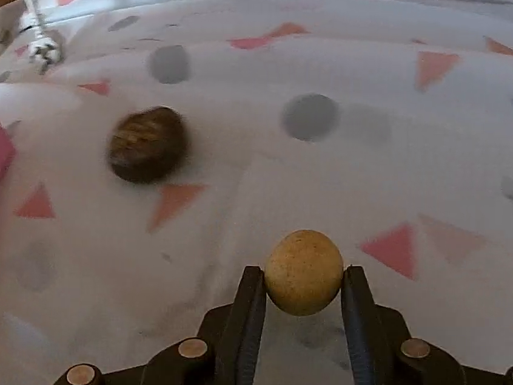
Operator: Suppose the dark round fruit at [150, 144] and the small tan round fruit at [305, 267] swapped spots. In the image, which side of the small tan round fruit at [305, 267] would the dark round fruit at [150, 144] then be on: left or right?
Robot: right
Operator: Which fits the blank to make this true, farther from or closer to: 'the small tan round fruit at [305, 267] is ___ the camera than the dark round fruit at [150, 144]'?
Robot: closer to
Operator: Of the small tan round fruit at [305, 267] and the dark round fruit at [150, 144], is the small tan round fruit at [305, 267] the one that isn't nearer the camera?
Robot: no
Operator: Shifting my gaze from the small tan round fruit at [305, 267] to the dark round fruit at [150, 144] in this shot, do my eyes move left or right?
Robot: left
